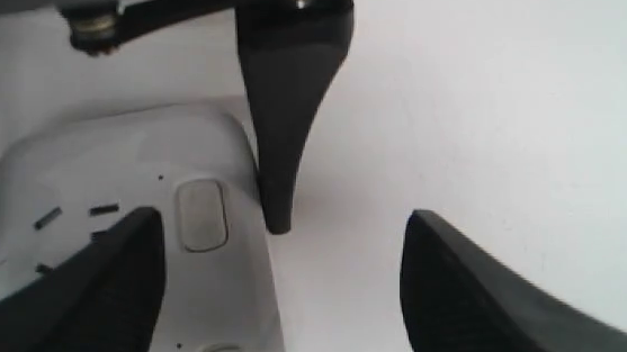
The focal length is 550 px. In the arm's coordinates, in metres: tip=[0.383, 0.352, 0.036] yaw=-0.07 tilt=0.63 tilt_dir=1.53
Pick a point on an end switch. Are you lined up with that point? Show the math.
End switch: at (202, 216)
Spot straight below the gripper: (282, 278)
Error right in the picture ≈ -0.022 m
Error up in the picture ≈ 0.015 m
Picture right, in the arm's axes = (cos(yaw), sin(yaw)) = (cos(-0.07), sin(-0.07)) = (0.998, -0.070)
Picture up, in the arm's axes = (-sin(yaw), cos(yaw)) = (0.070, 0.998)
Move = error right × picture right + error up × picture up = -0.022 × (0.998, -0.070) + 0.015 × (0.070, 0.998) = (-0.021, 0.017) m
New position = tip + move = (0.383, 0.352) + (-0.021, 0.017) = (0.362, 0.369) m
Distance to move = √((-0.021)² + 0.017²) = 0.027 m
Lined up (within 0.02 m)? 0.027 ≥ 0.02, so no
